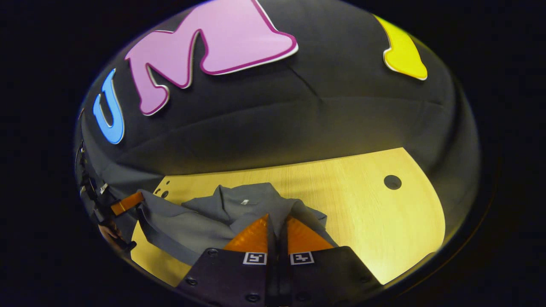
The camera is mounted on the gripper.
Q1. Estimate the distance from the camera to the surface at (359, 213). [centimetres] No need to be exact.
A1. 23

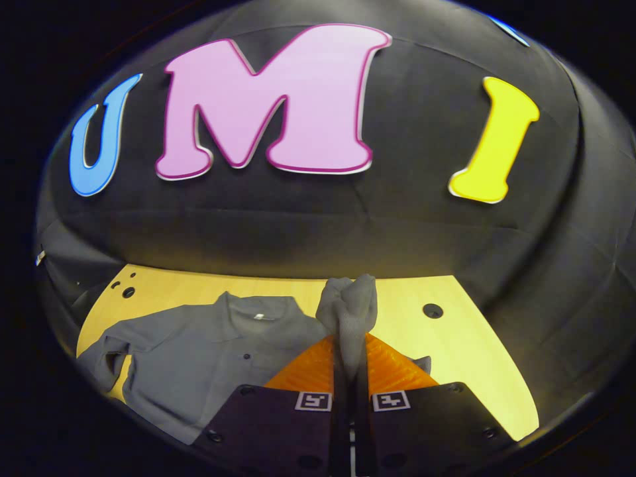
Q2. Estimate the distance from the camera to the surface at (370, 354). [centimetres] No need to be exact.
A2. 10

